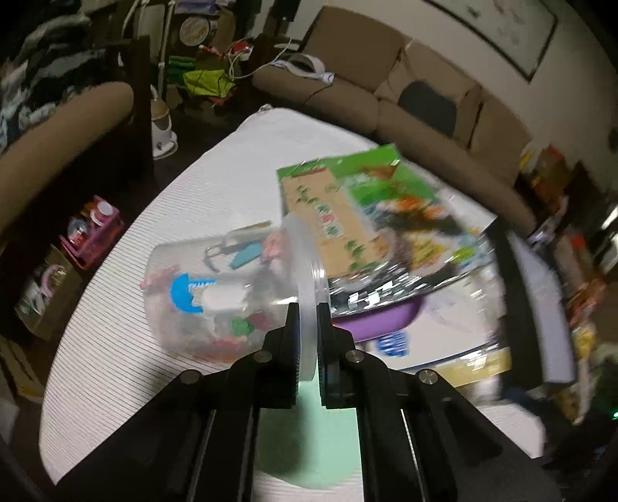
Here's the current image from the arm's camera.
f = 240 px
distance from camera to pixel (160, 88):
78.2 centimetres.
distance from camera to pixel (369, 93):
113.3 centimetres.
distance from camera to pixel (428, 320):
21.4 centimetres.
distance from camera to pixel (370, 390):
6.3 centimetres.
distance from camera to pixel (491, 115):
105.6 centimetres.
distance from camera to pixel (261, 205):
31.6 centimetres.
